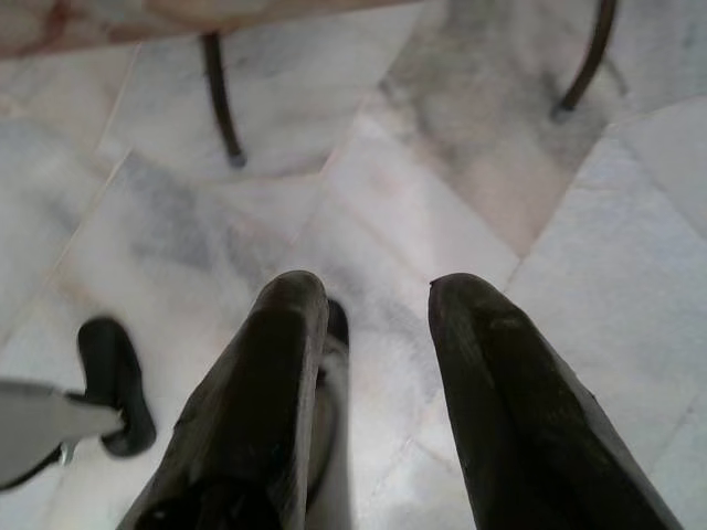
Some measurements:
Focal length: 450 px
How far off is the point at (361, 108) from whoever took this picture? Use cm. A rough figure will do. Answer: It's roughly 64 cm from the lens.
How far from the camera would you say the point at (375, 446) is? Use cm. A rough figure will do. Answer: 62 cm.
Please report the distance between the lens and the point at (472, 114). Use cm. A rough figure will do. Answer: Depth: 64 cm.
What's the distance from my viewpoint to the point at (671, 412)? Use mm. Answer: It's about 638 mm away.
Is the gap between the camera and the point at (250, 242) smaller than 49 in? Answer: yep
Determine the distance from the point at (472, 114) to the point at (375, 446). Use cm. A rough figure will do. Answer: It's about 50 cm.
